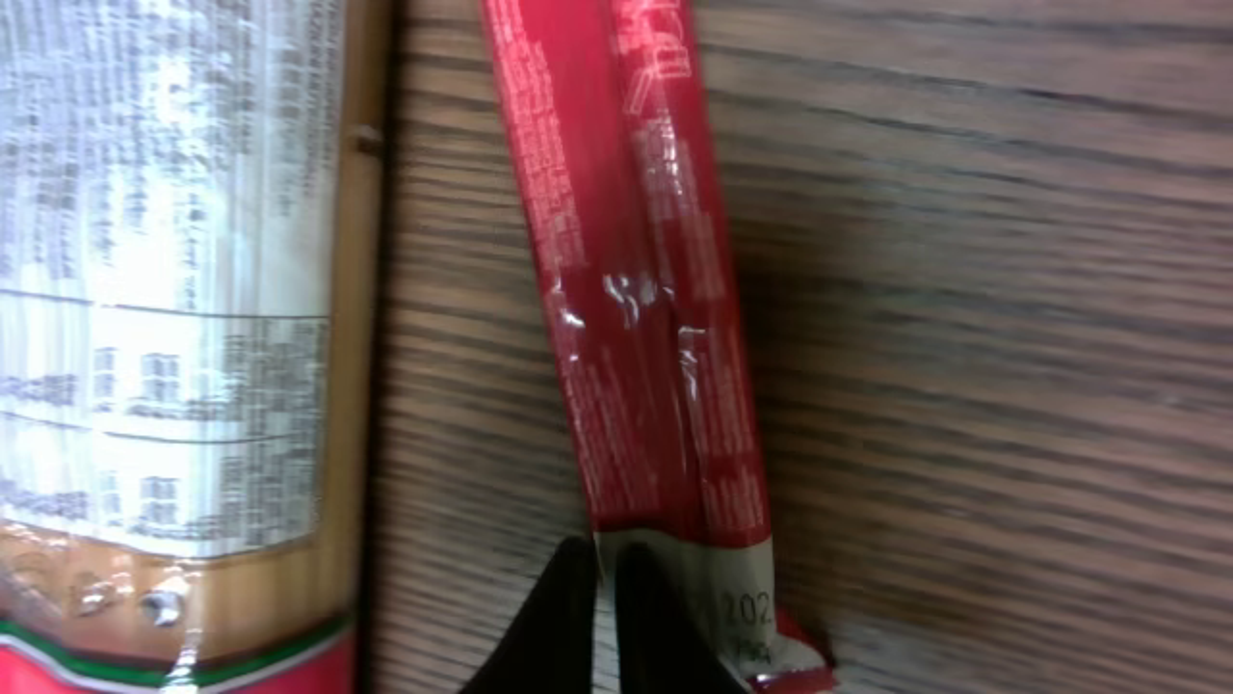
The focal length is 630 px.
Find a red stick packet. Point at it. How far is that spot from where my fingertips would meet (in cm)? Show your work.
Where the fingertips would meet: at (609, 574), depth ≈ 9.5 cm
Red stick packet: at (598, 56), depth ≈ 8.8 cm
Ahead = object depth - fingertip depth = 8.8 - 9.5 = -0.7 cm
Right of the fingertips ≈ -0.2 cm
Down from the fingertips ≈ -7.5 cm
Distance = sqrt(ahead^2 + right^2 + down^2) = sqrt((-0.7)^2 + (-0.2)^2 + (-7.5)^2) = 7.5 cm
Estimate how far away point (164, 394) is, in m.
0.08
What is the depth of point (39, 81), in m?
0.07
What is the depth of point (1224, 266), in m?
0.08
